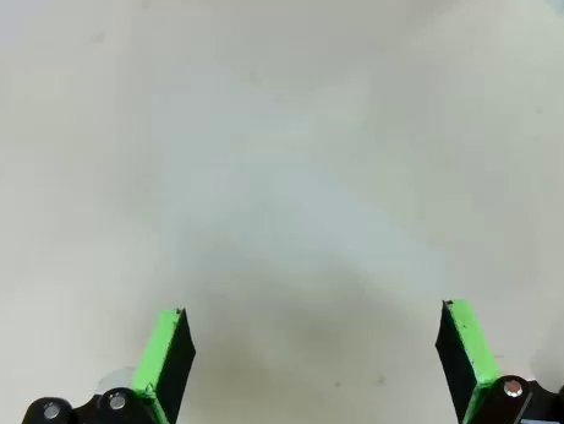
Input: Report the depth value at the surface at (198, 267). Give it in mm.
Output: That's 244 mm.
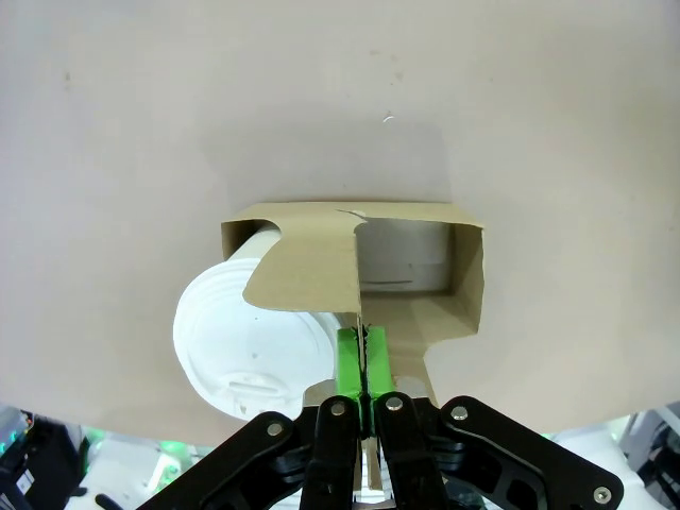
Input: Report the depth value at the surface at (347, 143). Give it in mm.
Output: That's 317 mm.
